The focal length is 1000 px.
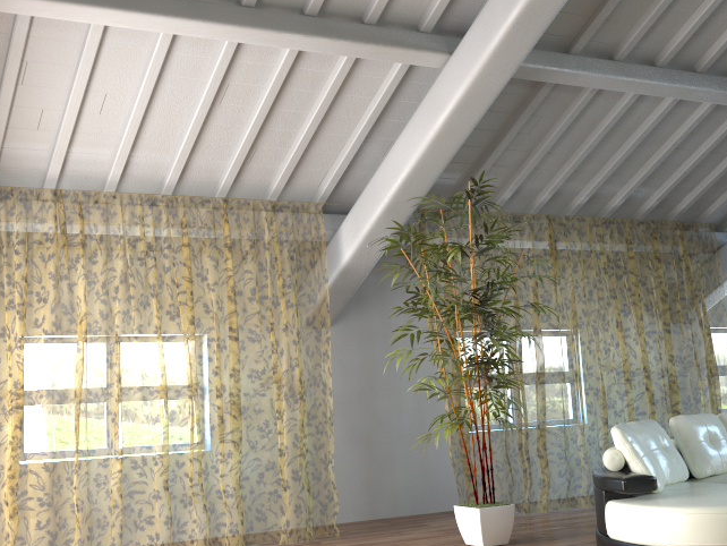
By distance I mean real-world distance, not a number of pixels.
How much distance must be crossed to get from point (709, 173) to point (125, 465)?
313 inches

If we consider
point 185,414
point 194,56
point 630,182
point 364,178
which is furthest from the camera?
point 185,414

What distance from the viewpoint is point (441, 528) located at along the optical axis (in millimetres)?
7921

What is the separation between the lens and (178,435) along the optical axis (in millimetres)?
12970

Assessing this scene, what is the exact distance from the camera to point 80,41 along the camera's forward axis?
6.04 meters

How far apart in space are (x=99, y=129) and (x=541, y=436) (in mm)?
11145

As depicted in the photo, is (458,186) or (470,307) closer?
(470,307)

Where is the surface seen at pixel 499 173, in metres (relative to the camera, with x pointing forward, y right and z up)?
(8.51, 1.15, 0.84)

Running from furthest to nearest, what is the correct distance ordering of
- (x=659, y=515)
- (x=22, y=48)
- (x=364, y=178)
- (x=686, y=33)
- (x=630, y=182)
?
(x=630, y=182) > (x=364, y=178) > (x=686, y=33) > (x=22, y=48) > (x=659, y=515)

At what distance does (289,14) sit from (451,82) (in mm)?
1182

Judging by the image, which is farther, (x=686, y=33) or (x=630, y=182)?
(x=630, y=182)

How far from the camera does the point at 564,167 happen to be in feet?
28.4

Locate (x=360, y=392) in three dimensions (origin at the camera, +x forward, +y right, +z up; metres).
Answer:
(8.84, -0.03, -1.04)

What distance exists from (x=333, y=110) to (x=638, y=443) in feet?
10.1

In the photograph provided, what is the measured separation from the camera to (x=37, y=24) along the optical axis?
584 cm

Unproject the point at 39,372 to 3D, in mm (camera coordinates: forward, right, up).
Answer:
(13495, -4377, -1334)

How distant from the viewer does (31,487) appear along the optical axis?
12991 mm

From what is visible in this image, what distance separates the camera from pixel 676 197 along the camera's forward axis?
9670 millimetres

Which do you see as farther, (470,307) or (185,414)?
(185,414)

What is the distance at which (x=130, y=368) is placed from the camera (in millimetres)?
13253

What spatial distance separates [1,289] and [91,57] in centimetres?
849

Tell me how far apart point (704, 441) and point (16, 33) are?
16.9ft

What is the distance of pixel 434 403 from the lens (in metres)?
9.18
